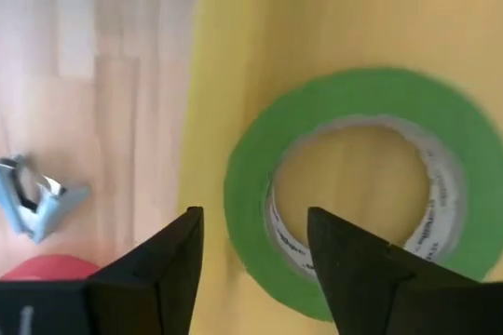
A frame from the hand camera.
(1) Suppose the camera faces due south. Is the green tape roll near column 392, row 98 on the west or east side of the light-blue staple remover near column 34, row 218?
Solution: west
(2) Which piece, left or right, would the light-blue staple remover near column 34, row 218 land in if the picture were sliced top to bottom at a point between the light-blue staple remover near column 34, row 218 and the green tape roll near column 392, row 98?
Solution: left
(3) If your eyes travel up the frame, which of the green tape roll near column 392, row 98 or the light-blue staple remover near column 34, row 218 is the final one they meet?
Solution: the green tape roll
